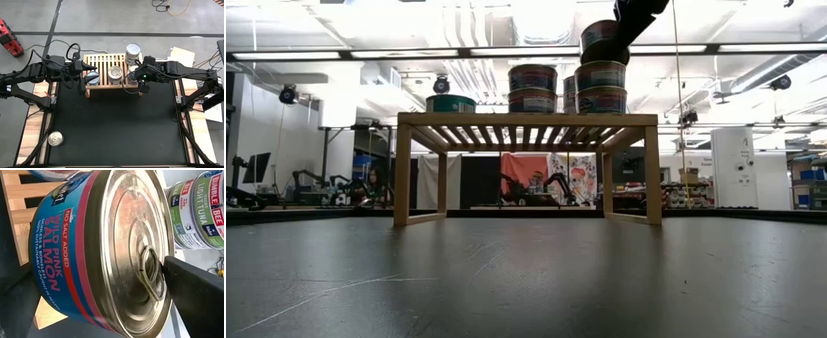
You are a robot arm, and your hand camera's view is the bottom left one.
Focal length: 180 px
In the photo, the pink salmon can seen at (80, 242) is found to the left of the gripper.
